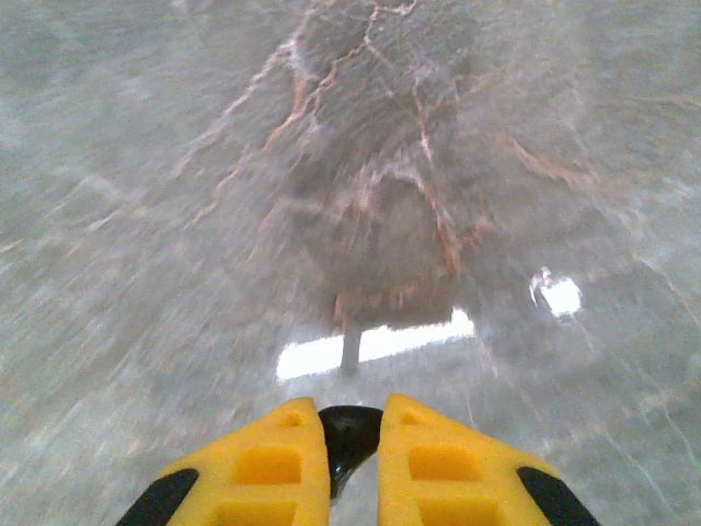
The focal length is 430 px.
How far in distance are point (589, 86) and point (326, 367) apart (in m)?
0.09

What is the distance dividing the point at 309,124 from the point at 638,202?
0.07 metres

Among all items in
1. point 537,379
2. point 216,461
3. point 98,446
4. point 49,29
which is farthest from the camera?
point 98,446

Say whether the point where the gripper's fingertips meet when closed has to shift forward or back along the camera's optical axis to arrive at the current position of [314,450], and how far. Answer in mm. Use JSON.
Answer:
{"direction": "back", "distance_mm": 25}

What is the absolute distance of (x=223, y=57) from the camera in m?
0.09

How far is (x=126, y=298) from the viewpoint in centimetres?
11.1

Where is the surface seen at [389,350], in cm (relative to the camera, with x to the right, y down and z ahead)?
(0.9, 2.3, 11.1)

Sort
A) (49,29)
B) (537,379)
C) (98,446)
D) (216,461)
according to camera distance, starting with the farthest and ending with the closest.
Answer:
(98,446) > (537,379) > (49,29) > (216,461)

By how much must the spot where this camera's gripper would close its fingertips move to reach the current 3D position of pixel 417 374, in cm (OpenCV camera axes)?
(1.6, -0.5, 2.0)

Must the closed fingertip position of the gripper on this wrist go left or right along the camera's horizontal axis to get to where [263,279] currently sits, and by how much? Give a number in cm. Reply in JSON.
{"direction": "left", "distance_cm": 2.3}

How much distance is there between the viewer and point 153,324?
114 millimetres

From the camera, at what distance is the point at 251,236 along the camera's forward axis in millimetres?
101

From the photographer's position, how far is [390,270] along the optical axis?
0.10 metres

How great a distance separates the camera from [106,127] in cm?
9.3

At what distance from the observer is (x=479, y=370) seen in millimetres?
111

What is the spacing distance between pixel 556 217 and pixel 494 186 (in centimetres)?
1.6

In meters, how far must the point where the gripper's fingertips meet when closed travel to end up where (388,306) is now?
0.03

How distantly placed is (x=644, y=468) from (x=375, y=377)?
81 millimetres

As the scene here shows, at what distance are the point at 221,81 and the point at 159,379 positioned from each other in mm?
84

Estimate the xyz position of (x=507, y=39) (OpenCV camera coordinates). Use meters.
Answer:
(0.029, -0.041, 0.080)

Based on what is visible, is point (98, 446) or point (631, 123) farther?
point (98, 446)

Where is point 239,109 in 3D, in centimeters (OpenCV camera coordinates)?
(-2.4, -3.1, 8.9)

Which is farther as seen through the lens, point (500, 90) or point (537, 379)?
point (537, 379)

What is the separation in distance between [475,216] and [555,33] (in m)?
0.04

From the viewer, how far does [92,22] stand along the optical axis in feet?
0.28

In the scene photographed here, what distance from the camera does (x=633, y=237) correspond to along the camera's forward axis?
93mm

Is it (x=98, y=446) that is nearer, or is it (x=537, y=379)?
(x=537, y=379)
